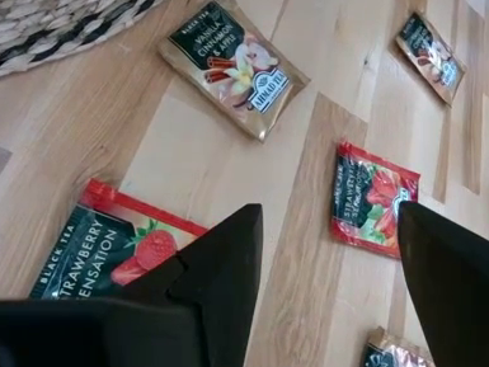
L/R of the red strawberry sachet at pixel (376,184) w.r.t. gripper: Right.
the red strawberry sachet at pixel (376,184) depth along approach from fingertips: 157 millimeters.
